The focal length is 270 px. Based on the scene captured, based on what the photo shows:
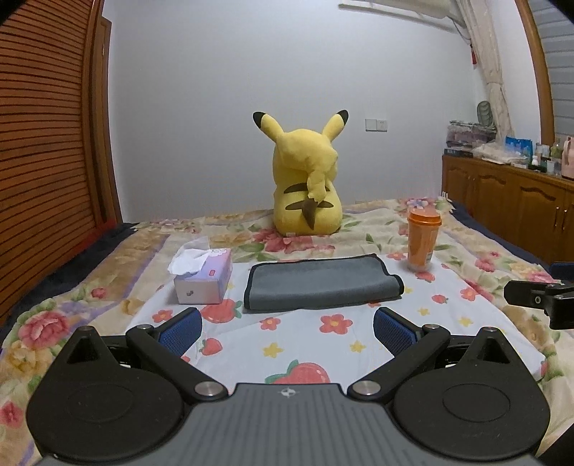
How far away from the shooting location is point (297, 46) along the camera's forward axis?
149.4 cm

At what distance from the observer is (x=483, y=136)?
1465mm

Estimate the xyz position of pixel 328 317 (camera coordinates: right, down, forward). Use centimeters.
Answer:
(6.7, 12.0, 45.6)

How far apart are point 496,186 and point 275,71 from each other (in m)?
1.662

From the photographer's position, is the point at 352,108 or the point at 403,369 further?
the point at 352,108

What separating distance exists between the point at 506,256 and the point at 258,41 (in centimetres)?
192.8

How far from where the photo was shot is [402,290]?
0.487m

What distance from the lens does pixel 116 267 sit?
64.7cm

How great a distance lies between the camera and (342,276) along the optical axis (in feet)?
1.869

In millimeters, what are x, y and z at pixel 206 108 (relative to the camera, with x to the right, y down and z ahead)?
(-588, -983, 1622)

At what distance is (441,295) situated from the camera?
0.483m

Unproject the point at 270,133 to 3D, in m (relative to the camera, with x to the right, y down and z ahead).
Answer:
(-0.074, -0.432, 0.936)

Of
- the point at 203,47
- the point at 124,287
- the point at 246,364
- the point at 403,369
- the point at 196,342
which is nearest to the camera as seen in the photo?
the point at 403,369

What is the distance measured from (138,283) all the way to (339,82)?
179.3 cm

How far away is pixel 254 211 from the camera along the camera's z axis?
3.785 ft

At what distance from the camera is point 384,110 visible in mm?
1710

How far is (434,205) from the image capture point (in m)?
1.118

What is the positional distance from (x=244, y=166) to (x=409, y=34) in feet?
5.709

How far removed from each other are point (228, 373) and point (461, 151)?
206.9cm

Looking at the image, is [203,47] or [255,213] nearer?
[255,213]

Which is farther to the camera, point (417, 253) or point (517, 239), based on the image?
point (517, 239)

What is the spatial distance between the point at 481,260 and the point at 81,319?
1.035m

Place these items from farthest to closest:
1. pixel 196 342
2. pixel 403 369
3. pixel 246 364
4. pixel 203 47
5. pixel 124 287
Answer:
1. pixel 203 47
2. pixel 124 287
3. pixel 196 342
4. pixel 246 364
5. pixel 403 369
